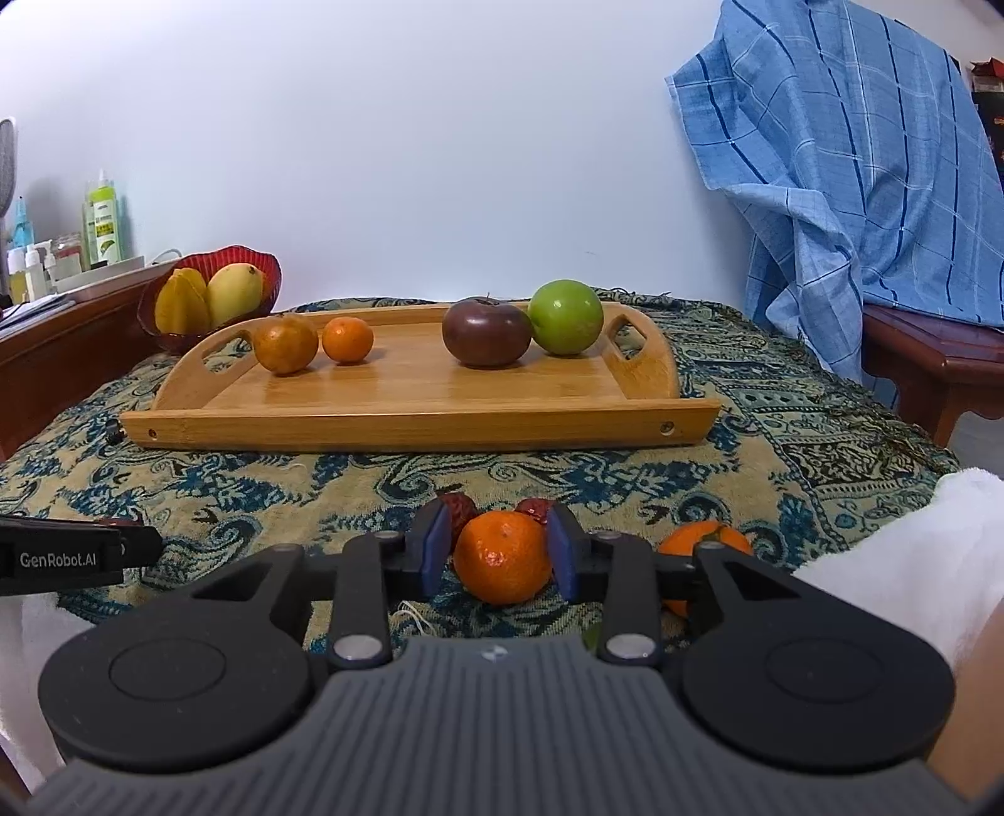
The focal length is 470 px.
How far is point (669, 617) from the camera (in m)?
0.137
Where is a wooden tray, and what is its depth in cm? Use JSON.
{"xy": [451, 409], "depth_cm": 23.9}
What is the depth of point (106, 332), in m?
0.470
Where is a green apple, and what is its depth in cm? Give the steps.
Location: (566, 310)
Edges: (558, 280), (575, 354)
Apparent size = √((575 - 558)² + (354 - 280)²) = 76 px
Physical size ≈ 5.9 cm
Distance from the camera = focal length · physical size / apparent size = 470 · 5.9 / 76 = 36.5 cm
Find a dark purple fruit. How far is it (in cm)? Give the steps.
Location: (486, 332)
Edges: (442, 332), (532, 332)
Apparent size = 532 - 442 = 90 px
Physical size ≈ 6.5 cm
Distance from the camera = focal length · physical size / apparent size = 470 · 6.5 / 90 = 33.9 cm
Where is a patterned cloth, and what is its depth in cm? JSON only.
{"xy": [834, 123], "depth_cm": 51.4}
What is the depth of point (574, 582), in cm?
9.4
